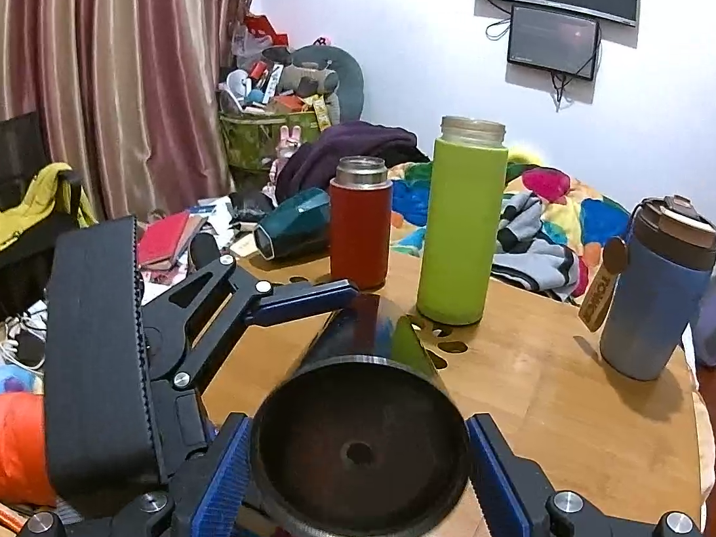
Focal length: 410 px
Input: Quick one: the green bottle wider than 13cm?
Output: Nope
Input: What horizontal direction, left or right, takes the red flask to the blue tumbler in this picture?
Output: right
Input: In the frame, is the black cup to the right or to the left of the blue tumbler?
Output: left
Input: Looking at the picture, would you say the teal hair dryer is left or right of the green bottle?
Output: left
